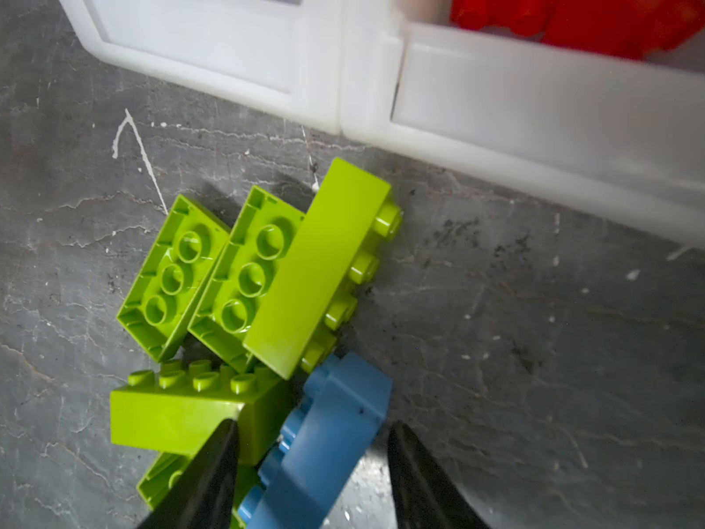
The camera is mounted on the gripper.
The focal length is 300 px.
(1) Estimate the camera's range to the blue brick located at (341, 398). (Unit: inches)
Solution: Its depth is about 3 in.
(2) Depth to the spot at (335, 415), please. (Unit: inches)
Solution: Estimated at 3 in.
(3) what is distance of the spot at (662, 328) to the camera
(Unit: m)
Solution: About 0.10 m from the camera.
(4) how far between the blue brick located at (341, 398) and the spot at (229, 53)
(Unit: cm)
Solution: My estimate is 11 cm.
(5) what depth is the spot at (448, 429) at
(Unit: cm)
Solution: The spot at (448, 429) sits about 11 cm away.
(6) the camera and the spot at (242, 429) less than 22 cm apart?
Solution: yes
